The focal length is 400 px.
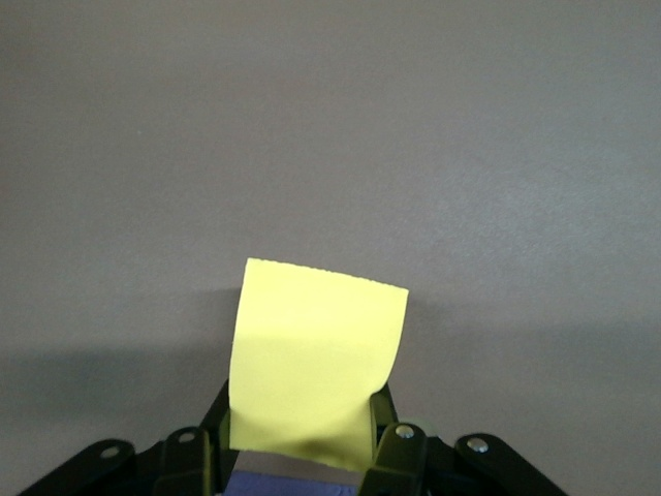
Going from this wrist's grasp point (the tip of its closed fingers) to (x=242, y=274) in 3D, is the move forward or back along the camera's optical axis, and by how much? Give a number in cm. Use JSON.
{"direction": "forward", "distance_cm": 3.9}

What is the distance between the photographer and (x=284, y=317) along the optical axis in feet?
0.43

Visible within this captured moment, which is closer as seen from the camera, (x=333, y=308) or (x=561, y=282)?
(x=333, y=308)

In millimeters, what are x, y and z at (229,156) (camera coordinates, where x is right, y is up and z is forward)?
(-55, 50, 214)

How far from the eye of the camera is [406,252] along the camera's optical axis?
208 mm

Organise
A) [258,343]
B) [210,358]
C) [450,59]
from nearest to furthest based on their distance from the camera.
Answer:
[258,343] < [210,358] < [450,59]

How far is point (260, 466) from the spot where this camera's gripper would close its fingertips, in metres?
0.06

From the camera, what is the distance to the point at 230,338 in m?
0.20

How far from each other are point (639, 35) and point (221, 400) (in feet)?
0.94

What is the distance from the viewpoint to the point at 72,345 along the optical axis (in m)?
0.20

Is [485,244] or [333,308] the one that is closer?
[333,308]

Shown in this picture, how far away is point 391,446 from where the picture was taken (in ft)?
0.35

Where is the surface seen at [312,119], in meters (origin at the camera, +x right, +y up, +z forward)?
(-0.011, 0.071, 0.217)

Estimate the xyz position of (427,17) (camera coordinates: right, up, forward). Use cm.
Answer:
(5.3, 13.2, 22.5)

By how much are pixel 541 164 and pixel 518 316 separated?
0.08 meters

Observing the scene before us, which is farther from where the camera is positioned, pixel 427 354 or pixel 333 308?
pixel 427 354

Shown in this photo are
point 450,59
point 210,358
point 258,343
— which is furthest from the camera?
point 450,59

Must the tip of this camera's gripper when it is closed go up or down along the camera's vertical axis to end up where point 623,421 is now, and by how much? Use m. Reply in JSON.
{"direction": "down", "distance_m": 0.026}

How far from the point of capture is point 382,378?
133 millimetres

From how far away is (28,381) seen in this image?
0.657ft

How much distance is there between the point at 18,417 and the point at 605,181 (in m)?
0.33

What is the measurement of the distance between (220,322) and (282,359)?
8.5 centimetres

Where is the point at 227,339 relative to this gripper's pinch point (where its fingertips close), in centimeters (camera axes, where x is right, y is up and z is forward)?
(-4.2, 1.4, 3.8)

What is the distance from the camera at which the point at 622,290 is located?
20.6 centimetres

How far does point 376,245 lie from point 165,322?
0.377 feet

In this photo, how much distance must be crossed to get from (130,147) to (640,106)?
28.0 cm

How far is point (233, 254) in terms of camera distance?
0.681 ft
